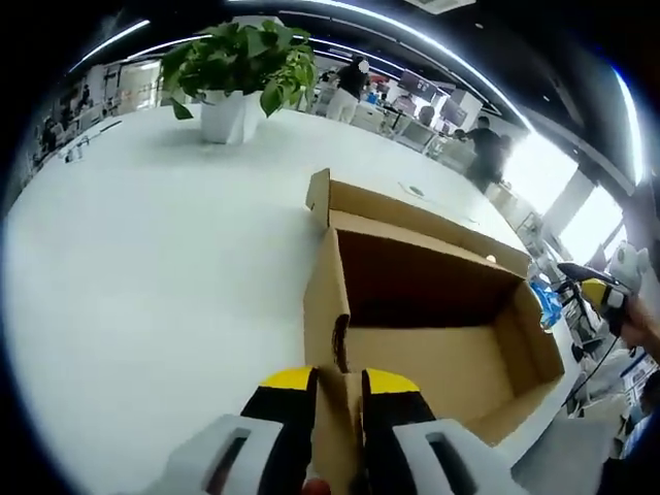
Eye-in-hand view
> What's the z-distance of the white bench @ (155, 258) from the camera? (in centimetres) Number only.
16.8
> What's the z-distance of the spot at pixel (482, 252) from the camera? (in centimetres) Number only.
31.1
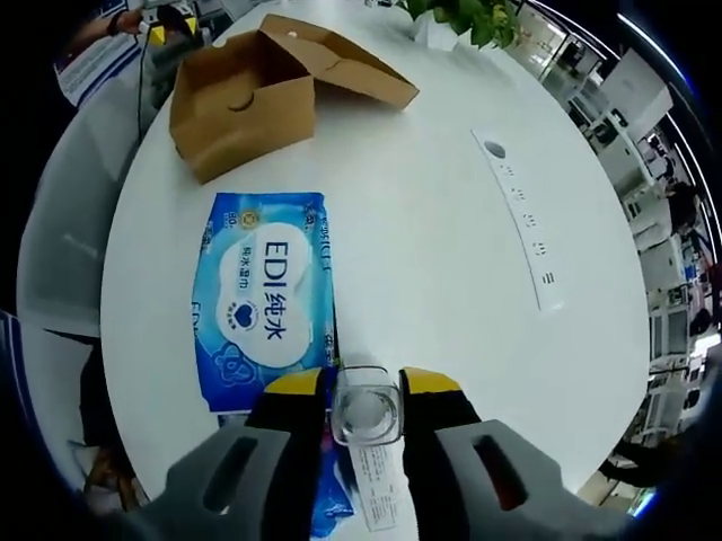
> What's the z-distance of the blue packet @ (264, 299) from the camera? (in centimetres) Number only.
16.1
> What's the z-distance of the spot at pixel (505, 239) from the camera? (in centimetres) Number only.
25.1
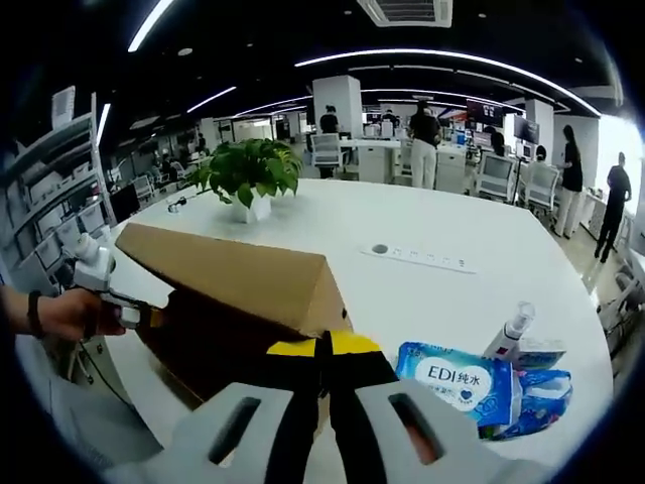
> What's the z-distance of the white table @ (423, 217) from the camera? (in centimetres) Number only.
65.1
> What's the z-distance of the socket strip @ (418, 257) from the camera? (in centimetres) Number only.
46.9
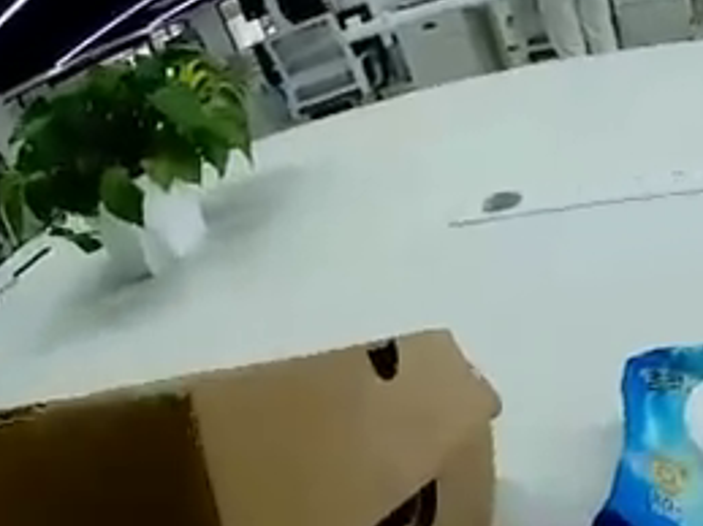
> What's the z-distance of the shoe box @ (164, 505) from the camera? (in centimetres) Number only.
8.3
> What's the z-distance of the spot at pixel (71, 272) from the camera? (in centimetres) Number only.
99.6
